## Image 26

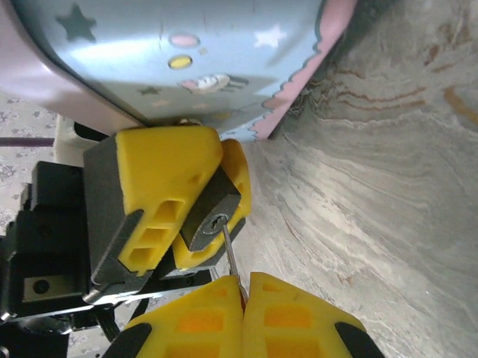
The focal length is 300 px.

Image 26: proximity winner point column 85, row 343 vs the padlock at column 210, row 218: the padlock at column 210, row 218
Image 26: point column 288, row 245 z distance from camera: 195 mm
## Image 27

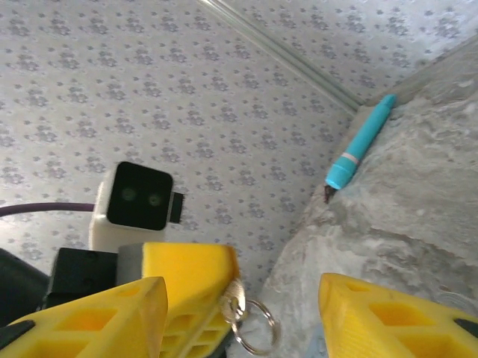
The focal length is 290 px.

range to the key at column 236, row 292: 115 mm
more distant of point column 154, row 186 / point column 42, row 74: point column 42, row 74
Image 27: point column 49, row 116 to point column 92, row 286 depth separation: 522 mm
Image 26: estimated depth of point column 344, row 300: 135 mm
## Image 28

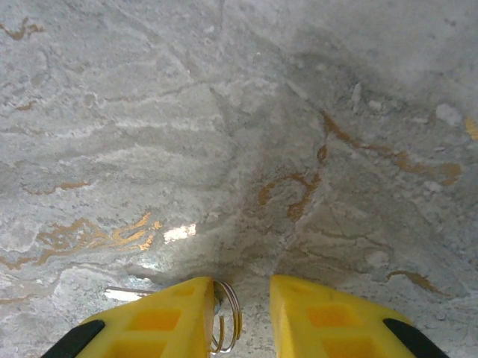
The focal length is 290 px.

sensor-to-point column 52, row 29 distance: 80 mm
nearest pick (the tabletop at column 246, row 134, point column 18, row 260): the tabletop at column 246, row 134
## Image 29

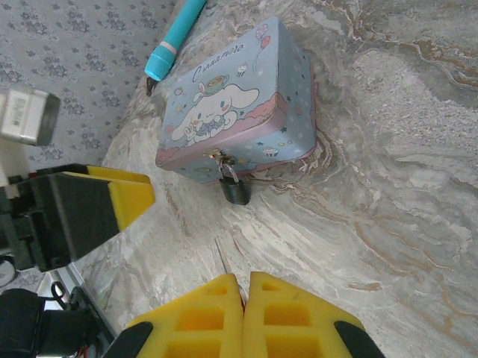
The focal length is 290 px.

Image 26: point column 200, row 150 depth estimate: 105 mm
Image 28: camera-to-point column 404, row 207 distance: 75 mm
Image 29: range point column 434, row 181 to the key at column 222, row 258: 213 mm
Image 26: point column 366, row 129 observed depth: 106 mm
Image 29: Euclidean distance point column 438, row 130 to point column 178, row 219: 311 mm
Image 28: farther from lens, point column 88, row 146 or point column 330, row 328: point column 88, row 146
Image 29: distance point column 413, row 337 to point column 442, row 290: 36 mm
